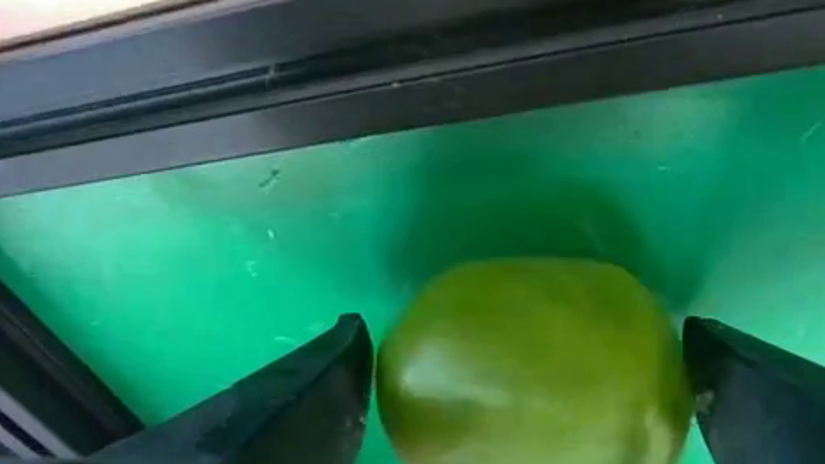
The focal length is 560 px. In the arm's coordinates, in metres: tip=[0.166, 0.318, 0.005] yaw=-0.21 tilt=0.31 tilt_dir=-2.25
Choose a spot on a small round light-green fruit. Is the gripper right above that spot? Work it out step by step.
Small round light-green fruit: pixel (530, 393)
Going straight down, the gripper lands at: (531, 341)
Error right in the picture ≈ 0.001 m
Error up in the picture ≈ 0.007 m, ignoring height (the point only appears below the landing spot because of the viewpoint)
Picture right, in the arm's axes = (cos(yaw), sin(yaw)) = (cos(-0.21), sin(-0.21)) = (0.978, -0.208)
Picture up, in the arm's axes = (-sin(yaw), cos(yaw)) = (0.208, 0.978)
Move = error right × picture right + error up × picture up = 0.001 × (0.978, -0.208) + 0.007 × (0.208, 0.978) = (0.002, 0.007) m
Target = tip + move = (0.166, 0.318) + (0.002, 0.007) = (0.168, 0.325) m
Length of the move = √(0.002² + 0.007²) = 0.007 m
Lined up (within 0.02 m)? 0.007 < 0.02, so yes
